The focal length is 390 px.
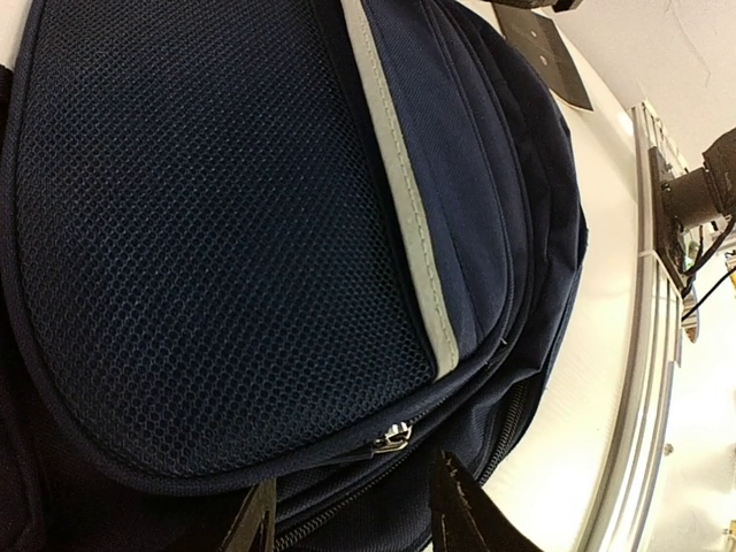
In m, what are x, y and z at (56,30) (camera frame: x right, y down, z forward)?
(-0.078, -0.062, 0.067)

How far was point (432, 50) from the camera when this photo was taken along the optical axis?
0.136 metres

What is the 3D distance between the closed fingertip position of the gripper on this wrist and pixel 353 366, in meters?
0.030

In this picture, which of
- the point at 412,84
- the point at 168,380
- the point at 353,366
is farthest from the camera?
the point at 412,84

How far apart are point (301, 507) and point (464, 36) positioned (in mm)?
196

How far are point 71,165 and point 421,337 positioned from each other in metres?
0.094

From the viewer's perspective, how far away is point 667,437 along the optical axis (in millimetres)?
242

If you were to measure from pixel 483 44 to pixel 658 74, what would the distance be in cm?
45.6

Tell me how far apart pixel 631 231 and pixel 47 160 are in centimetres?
42.2

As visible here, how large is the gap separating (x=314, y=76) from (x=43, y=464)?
0.128m

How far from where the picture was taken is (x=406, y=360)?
0.315 ft

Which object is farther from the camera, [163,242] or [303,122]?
[303,122]

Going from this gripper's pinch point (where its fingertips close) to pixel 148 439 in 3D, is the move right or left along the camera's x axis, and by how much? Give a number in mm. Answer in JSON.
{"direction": "left", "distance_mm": 41}

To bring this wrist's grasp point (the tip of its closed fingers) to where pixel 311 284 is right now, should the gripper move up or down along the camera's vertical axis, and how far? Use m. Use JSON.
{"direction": "up", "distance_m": 0.048}

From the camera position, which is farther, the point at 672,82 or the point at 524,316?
the point at 672,82

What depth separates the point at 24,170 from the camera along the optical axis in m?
0.061

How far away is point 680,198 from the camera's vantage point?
33.1 centimetres

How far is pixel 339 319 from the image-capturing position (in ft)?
0.295

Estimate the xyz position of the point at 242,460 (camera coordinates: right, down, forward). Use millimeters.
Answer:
(-24, 40, 72)

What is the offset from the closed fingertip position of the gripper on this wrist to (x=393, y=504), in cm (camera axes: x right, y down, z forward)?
(1.1, 2.4, 1.7)

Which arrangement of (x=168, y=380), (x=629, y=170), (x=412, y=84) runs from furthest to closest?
1. (x=629, y=170)
2. (x=412, y=84)
3. (x=168, y=380)

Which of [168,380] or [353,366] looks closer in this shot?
[168,380]

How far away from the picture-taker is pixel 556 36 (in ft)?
1.181

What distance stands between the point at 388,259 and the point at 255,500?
6.6 cm

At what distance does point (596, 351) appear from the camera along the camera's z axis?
236 millimetres

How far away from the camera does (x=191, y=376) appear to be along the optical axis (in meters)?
0.071

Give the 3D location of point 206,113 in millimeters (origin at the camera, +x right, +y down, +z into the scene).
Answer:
(-37, -38, 85)
